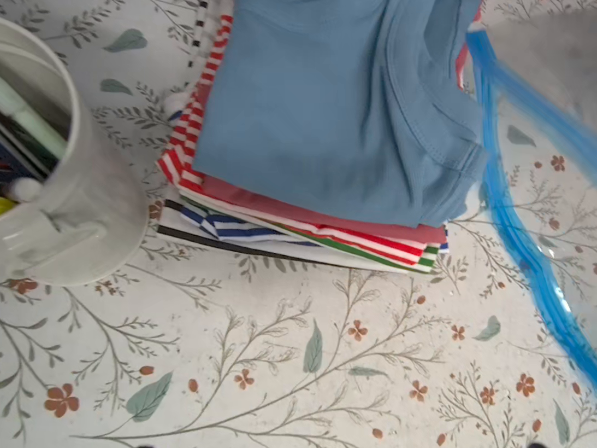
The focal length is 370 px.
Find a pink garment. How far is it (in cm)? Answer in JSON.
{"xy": [223, 191], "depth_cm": 23.8}
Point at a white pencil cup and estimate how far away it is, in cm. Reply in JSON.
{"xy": [62, 240], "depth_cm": 16.7}
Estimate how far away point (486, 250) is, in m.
0.316
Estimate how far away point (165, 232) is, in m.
0.253
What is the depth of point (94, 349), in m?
0.236
